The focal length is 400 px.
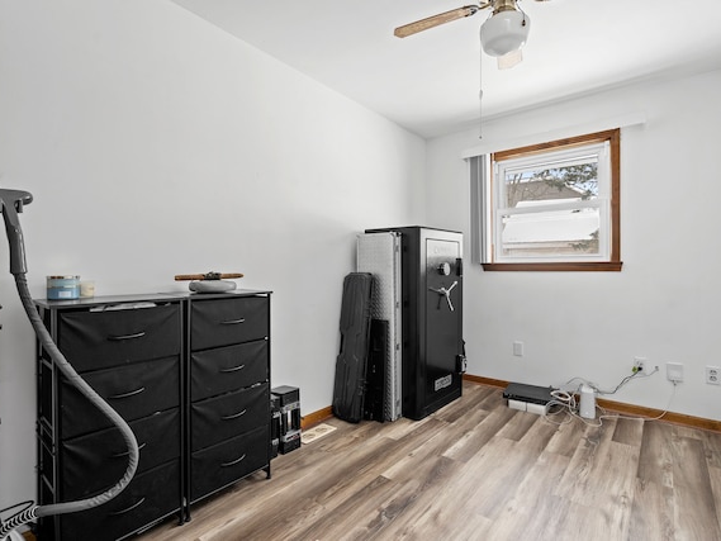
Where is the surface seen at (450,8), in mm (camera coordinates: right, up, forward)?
(470, 1367, 2062)

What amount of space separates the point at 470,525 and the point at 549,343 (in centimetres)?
203

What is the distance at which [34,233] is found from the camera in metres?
1.64

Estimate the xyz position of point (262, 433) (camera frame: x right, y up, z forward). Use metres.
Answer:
(-0.50, -0.84, 2.06)

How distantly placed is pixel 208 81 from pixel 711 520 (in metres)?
3.26

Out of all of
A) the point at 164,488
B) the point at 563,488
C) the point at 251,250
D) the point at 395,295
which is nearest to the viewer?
the point at 164,488

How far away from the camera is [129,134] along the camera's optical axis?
192 centimetres

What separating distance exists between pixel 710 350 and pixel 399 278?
2.17 meters

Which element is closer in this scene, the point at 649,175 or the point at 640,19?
the point at 640,19

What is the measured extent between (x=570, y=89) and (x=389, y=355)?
245cm

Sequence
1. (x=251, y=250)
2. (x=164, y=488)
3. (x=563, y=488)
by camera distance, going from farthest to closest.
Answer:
(x=251, y=250) > (x=563, y=488) > (x=164, y=488)

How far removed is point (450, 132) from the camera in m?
3.96

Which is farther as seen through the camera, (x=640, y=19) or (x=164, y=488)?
(x=640, y=19)

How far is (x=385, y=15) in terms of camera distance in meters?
2.13

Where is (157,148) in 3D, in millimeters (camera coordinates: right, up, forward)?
(-1024, 615, 2021)

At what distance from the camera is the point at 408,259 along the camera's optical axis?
293 cm

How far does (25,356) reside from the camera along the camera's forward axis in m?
1.63

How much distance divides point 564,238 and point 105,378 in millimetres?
3333

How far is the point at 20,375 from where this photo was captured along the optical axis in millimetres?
1613

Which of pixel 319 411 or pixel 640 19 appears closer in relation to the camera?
pixel 640 19

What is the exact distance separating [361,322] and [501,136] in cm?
218

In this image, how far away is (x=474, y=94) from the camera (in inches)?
122

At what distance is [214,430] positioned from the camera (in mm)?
1849
